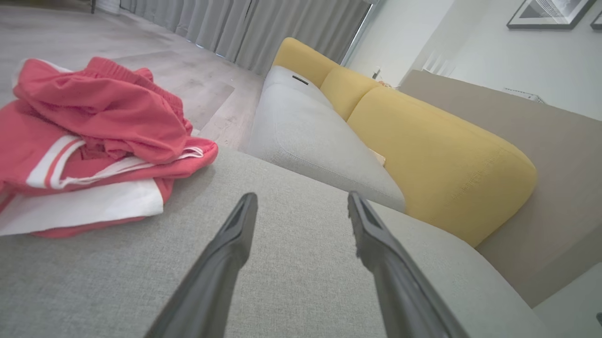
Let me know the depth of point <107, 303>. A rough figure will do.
0.16 meters

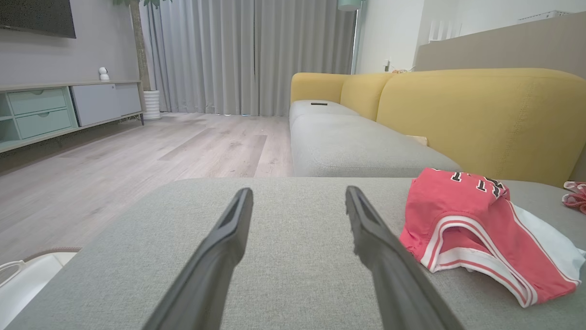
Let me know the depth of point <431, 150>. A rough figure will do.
0.94 meters

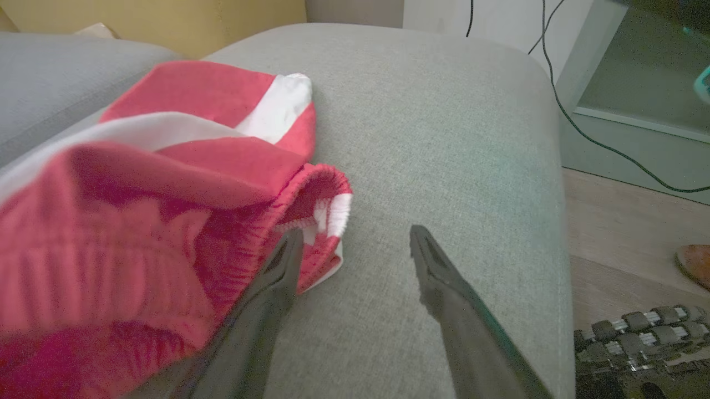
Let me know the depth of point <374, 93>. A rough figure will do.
0.30 meters

